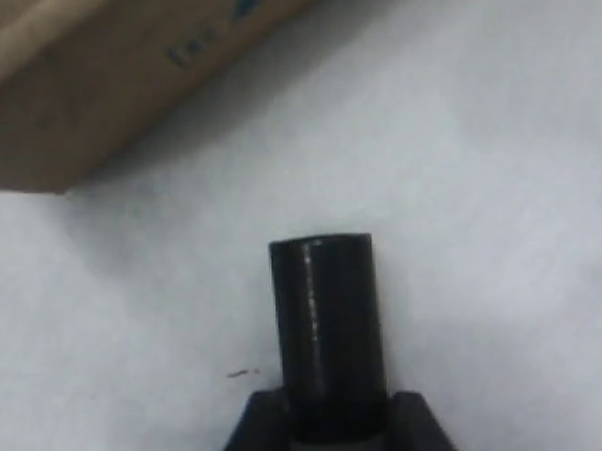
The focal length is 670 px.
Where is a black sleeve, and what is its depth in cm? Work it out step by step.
Pixel: (328, 328)
Edges: (319, 235), (340, 442)
Apparent size = sqrt((340 - 319)^2 + (442 - 235)^2) = 208 px
Physical size: about 3.4 cm
Depth = focal length * physical size / apparent size = 670 * 3.4 / 208 = 11.0 cm
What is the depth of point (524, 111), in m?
0.127
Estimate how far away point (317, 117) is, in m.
0.127
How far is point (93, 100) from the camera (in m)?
0.090
